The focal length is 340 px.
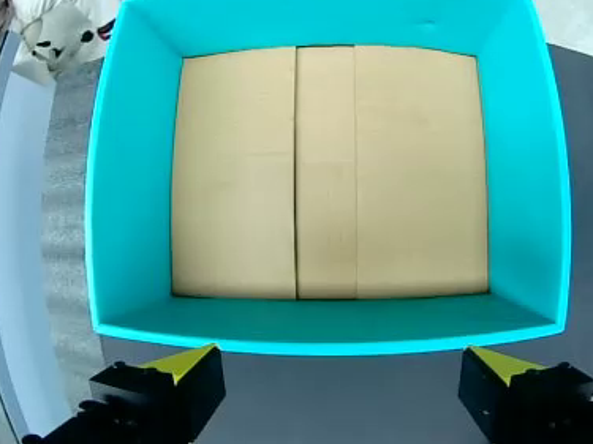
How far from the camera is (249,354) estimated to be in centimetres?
35.5

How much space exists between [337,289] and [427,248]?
4.07 inches

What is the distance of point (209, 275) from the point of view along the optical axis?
35.4 cm

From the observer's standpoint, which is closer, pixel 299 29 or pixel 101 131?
pixel 101 131

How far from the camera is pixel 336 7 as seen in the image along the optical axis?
0.268 meters

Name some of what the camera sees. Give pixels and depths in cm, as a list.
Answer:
- empty blue box (320, 323): 25.8 cm

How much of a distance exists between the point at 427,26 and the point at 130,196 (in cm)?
33.5

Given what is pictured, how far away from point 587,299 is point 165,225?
52.4 centimetres

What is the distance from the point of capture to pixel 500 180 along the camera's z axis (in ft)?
0.945

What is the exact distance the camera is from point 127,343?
0.378 metres

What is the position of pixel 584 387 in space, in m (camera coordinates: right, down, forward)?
(0.061, 0.038, 0.046)

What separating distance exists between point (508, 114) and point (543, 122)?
63 mm

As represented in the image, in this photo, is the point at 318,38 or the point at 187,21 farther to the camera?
the point at 318,38

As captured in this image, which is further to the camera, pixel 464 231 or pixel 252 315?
pixel 464 231

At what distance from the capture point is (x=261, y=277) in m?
0.345

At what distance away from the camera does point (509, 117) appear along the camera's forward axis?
0.844ft

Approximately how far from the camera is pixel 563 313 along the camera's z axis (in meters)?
0.182

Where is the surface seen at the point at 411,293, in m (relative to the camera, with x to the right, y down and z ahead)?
(0.119, 0.075, 0.327)
